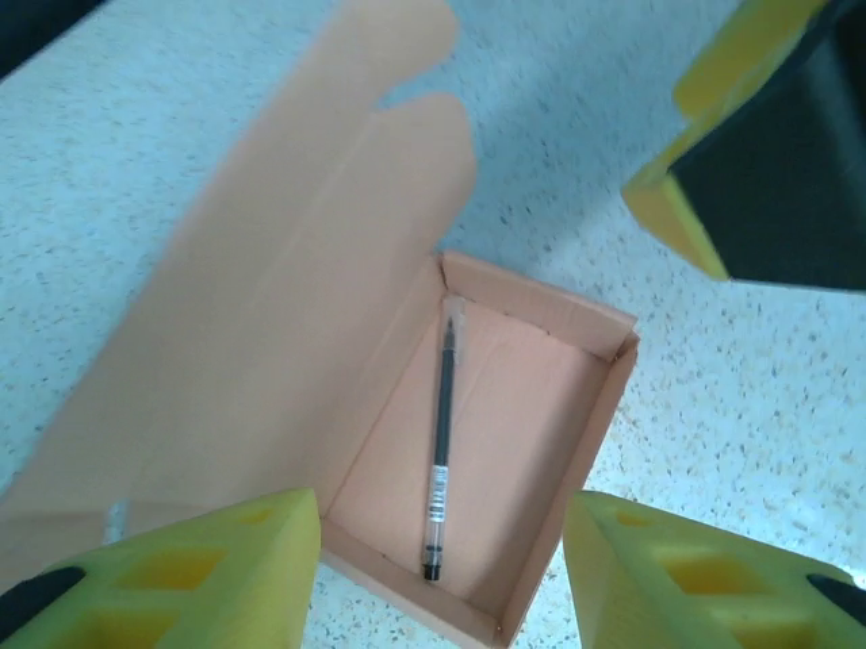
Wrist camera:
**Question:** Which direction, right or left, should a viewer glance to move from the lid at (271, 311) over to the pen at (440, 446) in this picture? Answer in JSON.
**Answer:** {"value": "right"}

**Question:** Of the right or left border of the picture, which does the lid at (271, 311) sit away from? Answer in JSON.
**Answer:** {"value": "right"}

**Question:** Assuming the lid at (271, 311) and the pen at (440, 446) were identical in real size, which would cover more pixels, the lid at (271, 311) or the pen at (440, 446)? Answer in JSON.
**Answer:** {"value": "the lid"}

